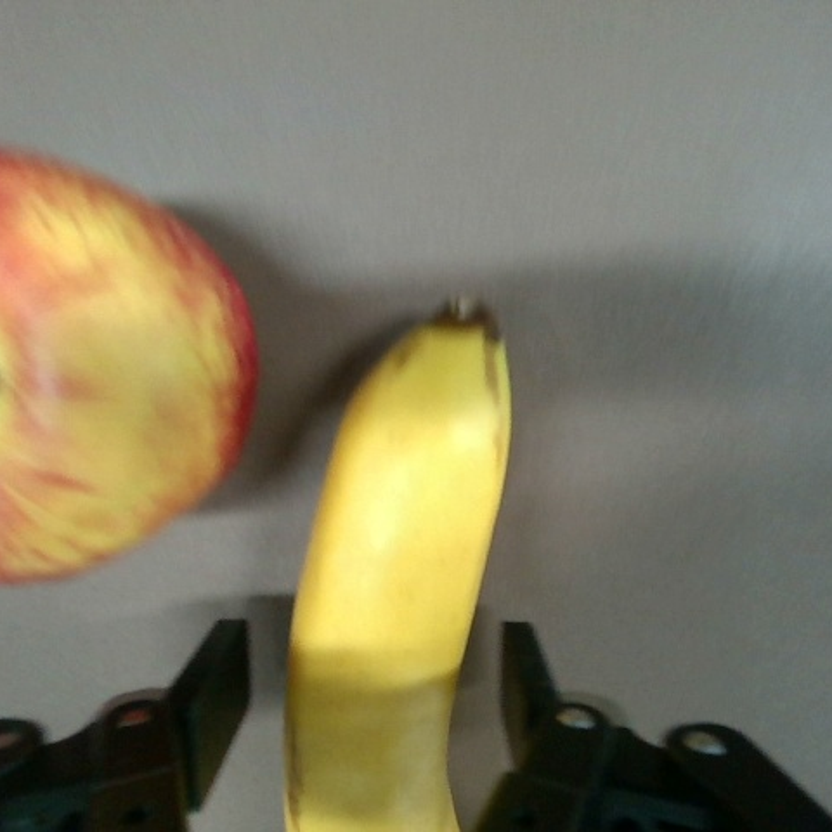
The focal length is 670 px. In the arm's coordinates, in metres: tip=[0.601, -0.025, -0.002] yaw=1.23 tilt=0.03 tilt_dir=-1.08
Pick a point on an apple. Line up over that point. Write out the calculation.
Apple: at (56, 371)
Spot straight below the gripper: (372, 677)
Gap right in the image ≈ -0.037 m
Gap up in the image ≈ 0.078 m
Image right, in the arm's axes = (cos(yaw), sin(yaw)) = (cos(1.23), sin(1.23)) = (0.334, 0.942)
Image up, in the arm's axes = (-sin(yaw), cos(yaw)) = (-0.942, 0.334)
Move = gap right · image right + gap up · image up = -0.037 · (0.334, 0.942) + 0.078 · (-0.942, 0.334) = (-0.086, -0.009) m
Target = tip + move = (0.601, -0.025) + (-0.086, -0.009) = (0.515, -0.034) m
Length of the move = √((-0.086)² + (-0.009)²) = 0.086 m
Lined up before the move (within 0.02 m)? 0.086 ≥ 0.02, so no
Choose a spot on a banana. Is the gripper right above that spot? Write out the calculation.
Banana: at (403, 527)
Spot straight below the gripper: (372, 677)
Gap right in the image ≈ 0.010 m
Gap up in the image ≈ 0.047 m
Image right, in the arm's axes = (cos(yaw), sin(yaw)) = (cos(1.23), sin(1.23)) = (0.334, 0.942)
Image up, in the arm's axes = (-sin(yaw), cos(yaw)) = (-0.942, 0.334)
Move = gap right · image right + gap up · image up = 0.010 · (0.334, 0.942) + 0.047 · (-0.942, 0.334) = (-0.041, 0.025) m
Target = tip + move = (0.601, -0.025) + (-0.041, 0.025) = (0.560, 0.000) m
Length of the move = √((-0.041)² + 0.025²) = 0.048 m
Lined up (within 0.02 m)? 0.048 ≥ 0.02, so no
